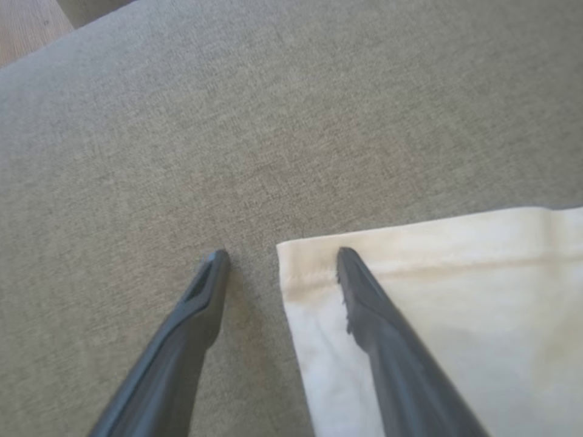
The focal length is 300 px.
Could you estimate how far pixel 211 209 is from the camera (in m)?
0.101

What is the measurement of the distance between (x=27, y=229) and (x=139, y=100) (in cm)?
6.3

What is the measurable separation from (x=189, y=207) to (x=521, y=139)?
0.118 metres

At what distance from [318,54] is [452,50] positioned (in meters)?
0.049

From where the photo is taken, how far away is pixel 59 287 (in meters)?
0.099

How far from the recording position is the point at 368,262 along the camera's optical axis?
9.9 cm

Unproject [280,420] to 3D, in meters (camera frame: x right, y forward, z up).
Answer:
(-0.003, 0.091, -0.061)

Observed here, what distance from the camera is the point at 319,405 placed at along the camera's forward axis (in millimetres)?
90

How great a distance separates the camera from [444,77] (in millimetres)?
106

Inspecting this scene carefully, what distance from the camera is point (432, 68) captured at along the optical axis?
10.7 cm

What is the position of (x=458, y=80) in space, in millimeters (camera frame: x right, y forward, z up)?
(60, 106, 50)

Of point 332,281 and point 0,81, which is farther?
point 0,81

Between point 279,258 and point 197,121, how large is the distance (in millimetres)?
59

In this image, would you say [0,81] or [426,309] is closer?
[426,309]

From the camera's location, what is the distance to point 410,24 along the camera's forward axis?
0.111m

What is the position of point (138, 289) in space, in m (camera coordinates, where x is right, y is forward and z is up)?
(-0.051, 0.098, -0.024)

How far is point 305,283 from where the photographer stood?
0.097 metres

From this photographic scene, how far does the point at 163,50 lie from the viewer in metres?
0.115

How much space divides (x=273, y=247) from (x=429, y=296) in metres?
0.052

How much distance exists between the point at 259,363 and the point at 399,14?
13.7 centimetres
